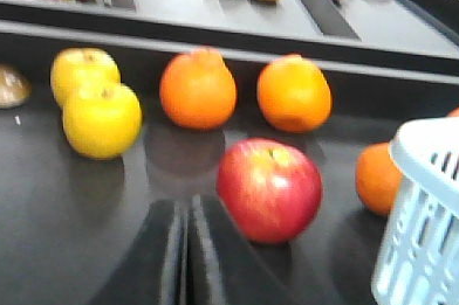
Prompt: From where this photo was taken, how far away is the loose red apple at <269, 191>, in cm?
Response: Estimated at 55.4 centimeters.

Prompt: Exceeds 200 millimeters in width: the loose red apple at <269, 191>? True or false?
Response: False

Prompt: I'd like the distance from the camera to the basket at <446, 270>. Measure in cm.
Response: The basket at <446, 270> sits about 44.7 centimeters away.

